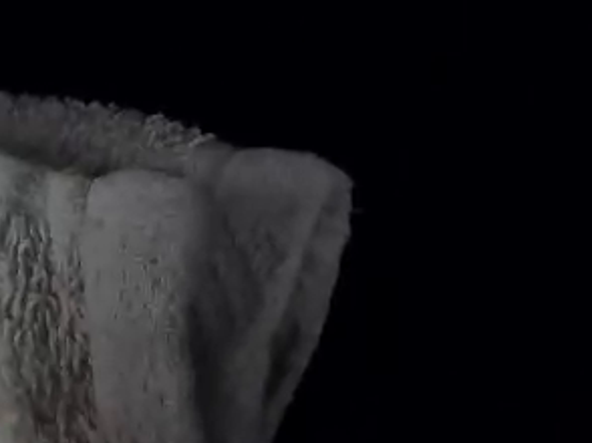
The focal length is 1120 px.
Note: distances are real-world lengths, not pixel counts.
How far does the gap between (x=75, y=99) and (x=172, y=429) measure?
0.057 meters

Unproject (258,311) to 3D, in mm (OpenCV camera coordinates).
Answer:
(-4, 11, 133)

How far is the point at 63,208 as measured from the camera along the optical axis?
135 millimetres

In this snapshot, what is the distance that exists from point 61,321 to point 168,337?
0.015 metres

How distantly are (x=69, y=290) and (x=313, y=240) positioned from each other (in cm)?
3.0

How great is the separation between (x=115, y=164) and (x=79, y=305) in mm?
19

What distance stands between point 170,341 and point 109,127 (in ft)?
0.106

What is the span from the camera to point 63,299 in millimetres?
135

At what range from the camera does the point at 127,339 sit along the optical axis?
133 millimetres

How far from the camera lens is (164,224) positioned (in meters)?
0.130

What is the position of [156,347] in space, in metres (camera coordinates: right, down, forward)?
(-0.017, 0.015, 0.132)

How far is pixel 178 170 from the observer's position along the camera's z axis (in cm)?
13.8

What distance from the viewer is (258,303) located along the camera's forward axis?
0.437 ft

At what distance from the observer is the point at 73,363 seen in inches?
5.33

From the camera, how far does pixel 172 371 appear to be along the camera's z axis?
13.1 cm

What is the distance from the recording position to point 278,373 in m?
0.138

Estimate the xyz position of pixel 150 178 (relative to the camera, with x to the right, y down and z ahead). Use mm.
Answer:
(-17, -5, 131)

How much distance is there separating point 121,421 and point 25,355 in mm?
15
